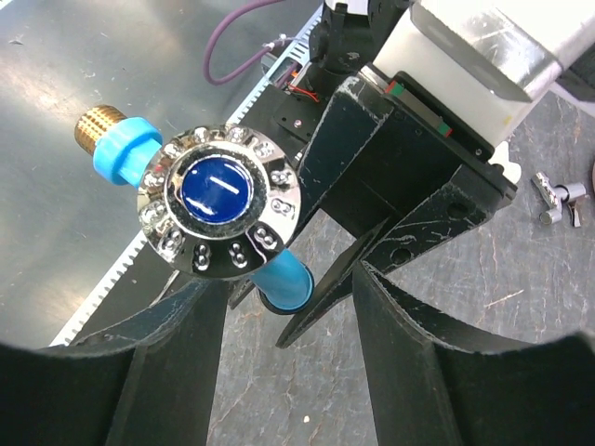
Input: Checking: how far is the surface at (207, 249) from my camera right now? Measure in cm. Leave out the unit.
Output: 8.1
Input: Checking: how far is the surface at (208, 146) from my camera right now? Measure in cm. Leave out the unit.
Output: 8.4
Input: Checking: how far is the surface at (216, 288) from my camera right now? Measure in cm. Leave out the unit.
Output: 12.8
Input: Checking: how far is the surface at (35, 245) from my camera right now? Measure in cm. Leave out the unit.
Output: 41.5
